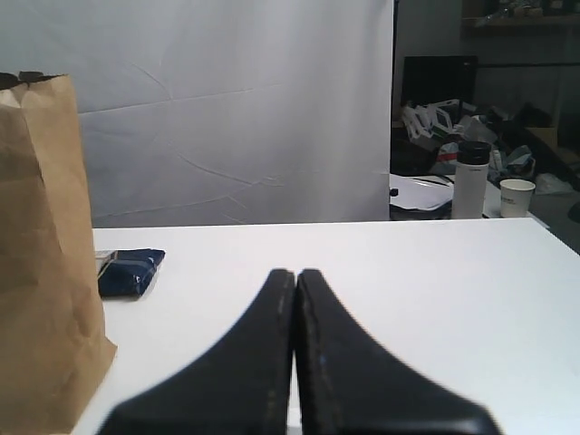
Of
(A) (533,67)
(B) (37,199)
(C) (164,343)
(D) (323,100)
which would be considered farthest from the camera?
(A) (533,67)

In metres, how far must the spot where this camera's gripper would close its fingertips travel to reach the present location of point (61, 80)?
0.290

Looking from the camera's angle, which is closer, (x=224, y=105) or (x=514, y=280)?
(x=514, y=280)

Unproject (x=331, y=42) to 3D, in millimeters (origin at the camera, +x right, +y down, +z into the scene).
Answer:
(85, -319, 912)

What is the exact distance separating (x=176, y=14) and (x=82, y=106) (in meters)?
0.297

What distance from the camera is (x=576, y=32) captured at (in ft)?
11.275

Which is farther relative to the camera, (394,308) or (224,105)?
(224,105)

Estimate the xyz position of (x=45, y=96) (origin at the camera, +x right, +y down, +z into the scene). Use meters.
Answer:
(-0.165, -0.069, 0.305)

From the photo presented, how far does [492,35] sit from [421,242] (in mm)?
3515

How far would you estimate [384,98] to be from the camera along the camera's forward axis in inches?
35.56

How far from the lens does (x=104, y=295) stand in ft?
1.746

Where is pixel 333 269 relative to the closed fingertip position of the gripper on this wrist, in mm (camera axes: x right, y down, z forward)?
(56, 58, 459)

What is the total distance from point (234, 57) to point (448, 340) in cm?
73.0

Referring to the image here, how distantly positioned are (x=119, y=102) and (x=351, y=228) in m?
0.625

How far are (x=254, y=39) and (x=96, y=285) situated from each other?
2.273 ft

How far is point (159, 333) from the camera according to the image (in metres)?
0.467

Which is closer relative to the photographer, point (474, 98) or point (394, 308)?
point (394, 308)

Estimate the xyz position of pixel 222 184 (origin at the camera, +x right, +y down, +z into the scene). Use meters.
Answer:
(-0.158, -0.035, 1.055)

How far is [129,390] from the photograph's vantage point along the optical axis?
39.5 cm

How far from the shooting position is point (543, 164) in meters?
3.018

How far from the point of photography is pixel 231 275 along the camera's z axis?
1.880 ft

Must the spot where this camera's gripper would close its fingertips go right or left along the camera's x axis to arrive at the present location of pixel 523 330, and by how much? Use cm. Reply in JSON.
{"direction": "right", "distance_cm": 23.6}

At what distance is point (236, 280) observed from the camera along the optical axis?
55.9cm

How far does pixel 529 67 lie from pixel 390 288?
370.8cm

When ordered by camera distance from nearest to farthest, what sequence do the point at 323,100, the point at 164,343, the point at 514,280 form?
the point at 164,343, the point at 514,280, the point at 323,100

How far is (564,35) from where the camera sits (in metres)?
3.461

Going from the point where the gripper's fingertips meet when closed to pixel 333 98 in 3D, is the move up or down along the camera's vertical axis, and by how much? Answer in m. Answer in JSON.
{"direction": "up", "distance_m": 0.246}
